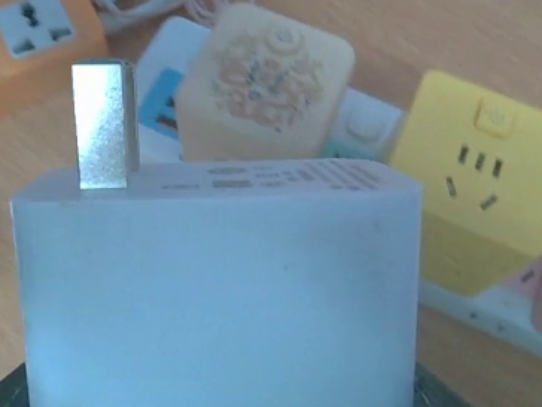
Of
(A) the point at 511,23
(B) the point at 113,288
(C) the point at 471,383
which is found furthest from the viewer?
(A) the point at 511,23

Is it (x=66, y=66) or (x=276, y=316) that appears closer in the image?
(x=276, y=316)

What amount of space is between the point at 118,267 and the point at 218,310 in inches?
0.51

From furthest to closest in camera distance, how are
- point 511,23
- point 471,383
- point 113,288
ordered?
point 511,23 → point 471,383 → point 113,288

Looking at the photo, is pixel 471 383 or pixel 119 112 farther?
pixel 471 383

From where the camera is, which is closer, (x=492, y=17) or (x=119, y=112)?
(x=119, y=112)

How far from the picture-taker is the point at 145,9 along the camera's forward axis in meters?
0.32

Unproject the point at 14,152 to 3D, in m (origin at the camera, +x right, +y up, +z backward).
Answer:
(-0.131, 0.026, -0.289)

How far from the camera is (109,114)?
0.243 ft

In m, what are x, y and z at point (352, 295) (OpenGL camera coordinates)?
(0.010, -0.011, -0.072)

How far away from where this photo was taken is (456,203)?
0.679 ft

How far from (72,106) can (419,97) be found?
18.0 cm

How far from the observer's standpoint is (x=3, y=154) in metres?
0.29

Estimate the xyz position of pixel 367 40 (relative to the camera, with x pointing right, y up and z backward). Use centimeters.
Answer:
(5.5, 9.4, -34.0)

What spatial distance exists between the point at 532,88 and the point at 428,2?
7.9 centimetres

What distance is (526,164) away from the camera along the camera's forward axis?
216mm

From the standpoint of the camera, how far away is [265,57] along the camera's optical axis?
221mm

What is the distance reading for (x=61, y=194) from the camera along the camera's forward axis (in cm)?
6.9

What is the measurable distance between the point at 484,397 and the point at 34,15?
0.28 metres

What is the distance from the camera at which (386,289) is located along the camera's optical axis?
2.87 inches

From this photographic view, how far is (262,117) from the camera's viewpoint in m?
0.21

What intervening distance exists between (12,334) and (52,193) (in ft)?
0.71

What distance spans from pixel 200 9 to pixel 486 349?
222mm
